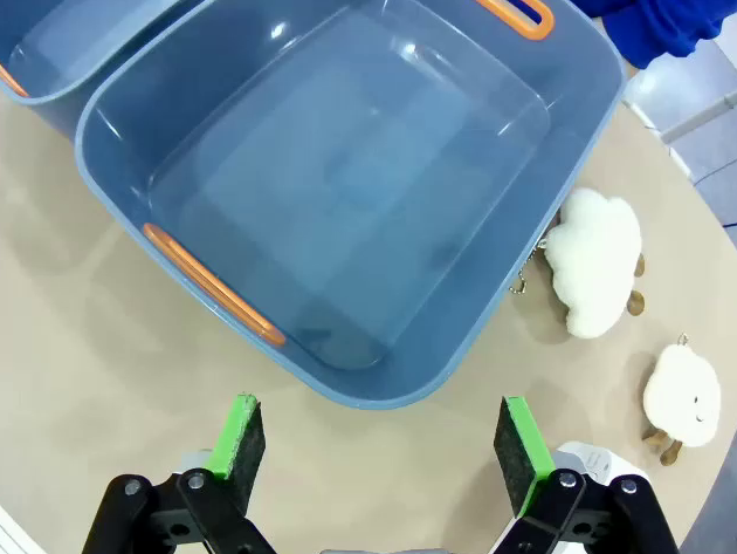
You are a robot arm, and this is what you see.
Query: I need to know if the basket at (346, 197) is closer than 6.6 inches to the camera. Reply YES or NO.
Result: NO
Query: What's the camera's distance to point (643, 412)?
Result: 11.1 inches or so.
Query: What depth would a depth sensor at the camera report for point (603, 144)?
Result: 12.2 inches or so.
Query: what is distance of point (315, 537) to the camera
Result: 9.0 inches, roughly.
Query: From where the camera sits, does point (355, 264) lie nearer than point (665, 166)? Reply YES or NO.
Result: YES
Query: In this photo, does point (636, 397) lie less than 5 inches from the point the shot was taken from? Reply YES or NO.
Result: NO
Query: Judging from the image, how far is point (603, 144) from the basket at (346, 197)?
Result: It comes to 8.9 inches.
